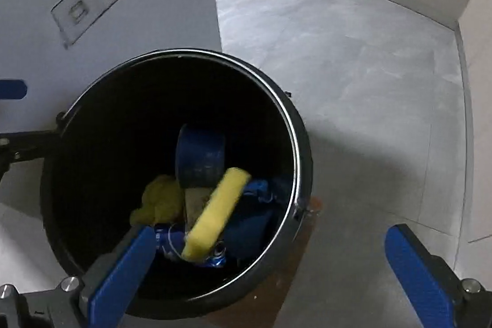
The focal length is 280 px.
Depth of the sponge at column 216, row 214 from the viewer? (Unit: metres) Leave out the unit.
0.24
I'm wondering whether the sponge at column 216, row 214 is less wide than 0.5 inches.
no
